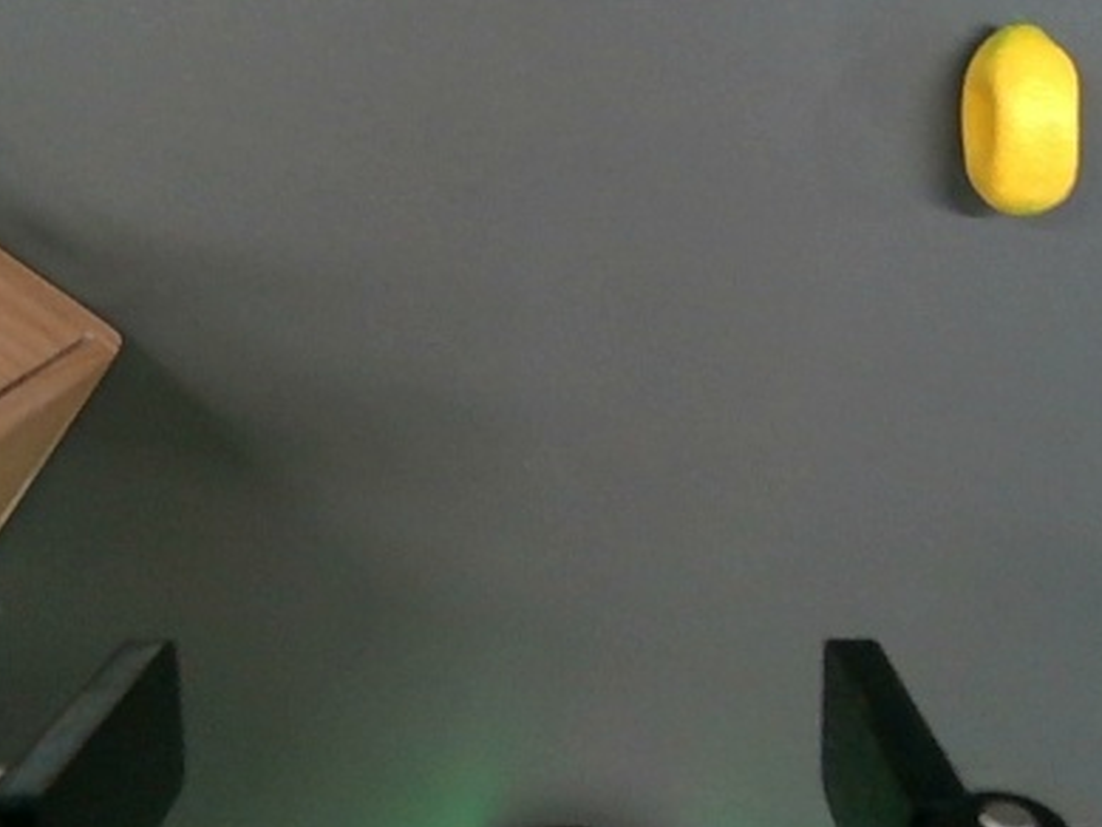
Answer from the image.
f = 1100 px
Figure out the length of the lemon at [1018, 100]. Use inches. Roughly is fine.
approximately 3 in
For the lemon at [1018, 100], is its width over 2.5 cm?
yes
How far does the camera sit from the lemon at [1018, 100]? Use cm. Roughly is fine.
approximately 47 cm
